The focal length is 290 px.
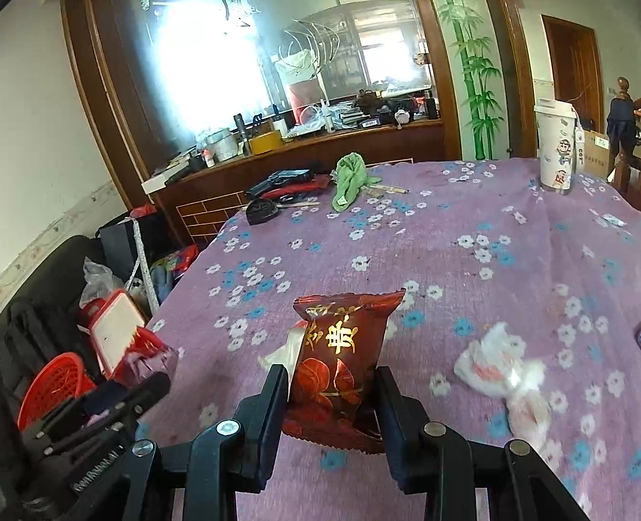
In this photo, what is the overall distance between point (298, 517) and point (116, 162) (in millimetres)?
1617

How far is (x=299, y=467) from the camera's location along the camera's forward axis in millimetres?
177

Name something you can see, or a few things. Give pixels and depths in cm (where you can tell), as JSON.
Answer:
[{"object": "tissue", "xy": [503, 369], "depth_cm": 16.2}, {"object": "basket", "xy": [57, 385]}, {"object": "dark red snack packet", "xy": [341, 359], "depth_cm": 10.2}]

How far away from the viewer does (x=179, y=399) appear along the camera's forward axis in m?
0.26

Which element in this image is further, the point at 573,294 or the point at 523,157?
the point at 523,157

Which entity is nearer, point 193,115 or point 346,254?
point 346,254

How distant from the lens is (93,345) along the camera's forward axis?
744 mm

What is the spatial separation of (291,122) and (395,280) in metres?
0.80

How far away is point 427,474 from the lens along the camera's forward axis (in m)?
0.06

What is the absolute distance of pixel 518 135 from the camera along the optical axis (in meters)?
0.70

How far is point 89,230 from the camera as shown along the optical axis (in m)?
1.22

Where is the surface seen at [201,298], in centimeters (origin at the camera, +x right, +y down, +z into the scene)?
(-18.1, 5.4, 41.0)

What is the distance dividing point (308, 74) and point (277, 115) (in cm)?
18.5

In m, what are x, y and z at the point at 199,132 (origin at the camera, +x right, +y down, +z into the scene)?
(-0.535, -0.585, 1.132)

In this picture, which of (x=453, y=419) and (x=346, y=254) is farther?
(x=346, y=254)

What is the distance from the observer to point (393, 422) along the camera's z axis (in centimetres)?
7.6

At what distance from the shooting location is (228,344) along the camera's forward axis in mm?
313

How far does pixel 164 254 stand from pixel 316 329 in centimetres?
131.3
